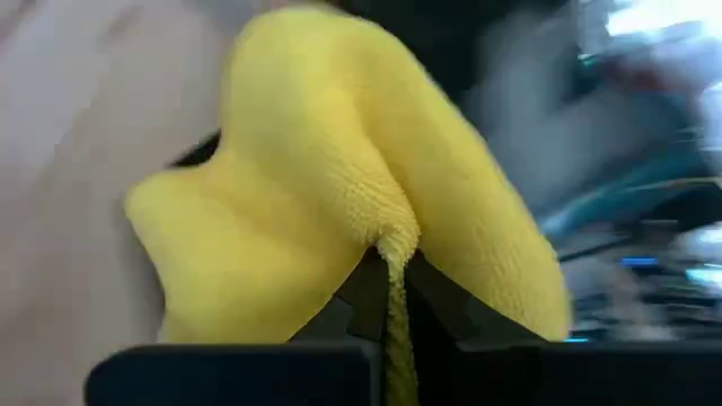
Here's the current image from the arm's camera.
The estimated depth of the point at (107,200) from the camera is 21 cm.
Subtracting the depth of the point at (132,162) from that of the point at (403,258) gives -14 cm.
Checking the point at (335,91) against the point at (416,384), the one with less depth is the point at (416,384).
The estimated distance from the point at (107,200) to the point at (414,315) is 21 cm.
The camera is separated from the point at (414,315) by 8 cm.
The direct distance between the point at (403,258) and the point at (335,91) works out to 5 cm.
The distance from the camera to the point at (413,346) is 8 cm.
